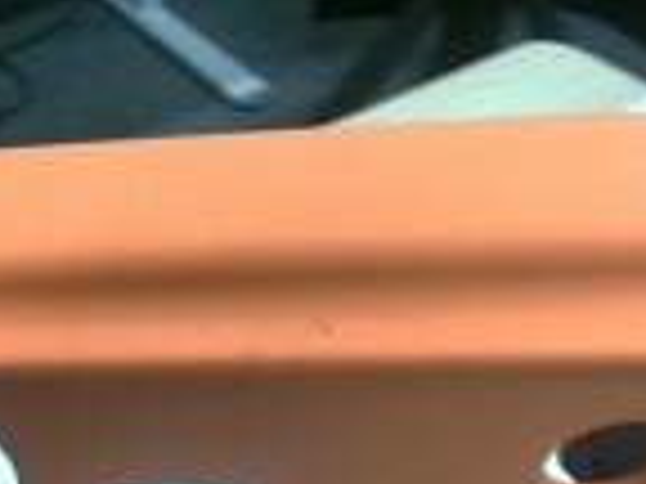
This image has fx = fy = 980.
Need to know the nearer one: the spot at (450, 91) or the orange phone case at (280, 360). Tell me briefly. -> The orange phone case at (280, 360), I think.
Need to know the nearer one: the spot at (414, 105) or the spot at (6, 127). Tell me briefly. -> The spot at (414, 105), I think.
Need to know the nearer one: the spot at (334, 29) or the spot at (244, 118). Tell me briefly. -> The spot at (244, 118), I think.
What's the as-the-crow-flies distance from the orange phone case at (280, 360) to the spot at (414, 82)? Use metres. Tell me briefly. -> Just about 1.79 meters.
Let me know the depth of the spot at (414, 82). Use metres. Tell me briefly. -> 1.82 meters.
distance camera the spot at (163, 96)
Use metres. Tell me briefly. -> About 1.77 meters.
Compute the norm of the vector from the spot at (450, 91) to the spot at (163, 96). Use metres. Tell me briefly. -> About 1.22 meters, straight-line.
